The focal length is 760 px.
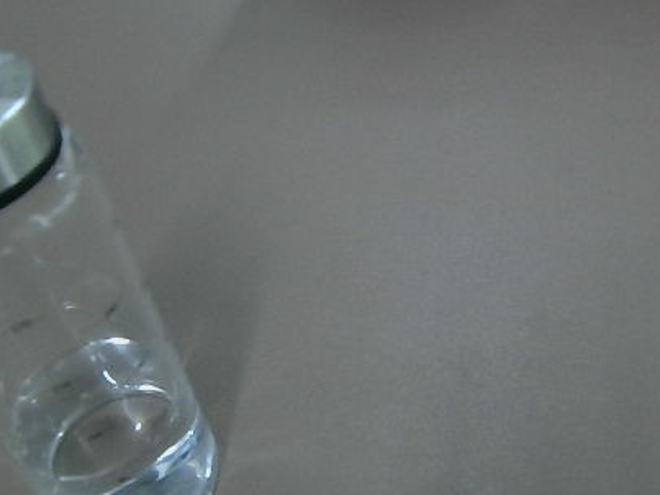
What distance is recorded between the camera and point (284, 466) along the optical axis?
28.6 cm

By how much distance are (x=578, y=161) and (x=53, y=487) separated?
29.2 centimetres

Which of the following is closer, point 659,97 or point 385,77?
point 659,97

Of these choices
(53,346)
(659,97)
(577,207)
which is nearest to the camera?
(53,346)

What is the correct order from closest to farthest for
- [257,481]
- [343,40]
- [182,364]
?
[257,481]
[182,364]
[343,40]

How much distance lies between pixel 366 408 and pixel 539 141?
0.19 meters

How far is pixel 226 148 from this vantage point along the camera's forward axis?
0.43 m

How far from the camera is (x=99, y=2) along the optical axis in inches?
22.59

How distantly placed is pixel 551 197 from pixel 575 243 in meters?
0.04

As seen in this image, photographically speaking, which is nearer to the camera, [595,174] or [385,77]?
[595,174]

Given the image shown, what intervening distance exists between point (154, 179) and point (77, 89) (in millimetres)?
113

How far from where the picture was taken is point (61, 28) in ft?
1.81

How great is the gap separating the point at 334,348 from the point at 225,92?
0.21 meters

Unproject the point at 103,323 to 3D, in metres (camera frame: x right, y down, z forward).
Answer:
(-0.061, 0.021, 0.211)

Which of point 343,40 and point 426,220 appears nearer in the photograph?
point 426,220

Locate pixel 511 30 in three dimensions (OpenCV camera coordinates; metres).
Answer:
(0.119, -0.143, 0.495)

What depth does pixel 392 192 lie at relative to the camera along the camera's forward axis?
39.1 centimetres

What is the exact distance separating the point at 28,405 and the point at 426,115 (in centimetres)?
28.9

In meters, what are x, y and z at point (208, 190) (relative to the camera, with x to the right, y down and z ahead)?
(-0.063, -0.029, 0.407)

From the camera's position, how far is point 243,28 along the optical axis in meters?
0.53

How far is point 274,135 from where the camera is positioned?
0.44 meters

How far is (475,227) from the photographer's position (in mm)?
366

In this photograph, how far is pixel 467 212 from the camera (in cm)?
37.4
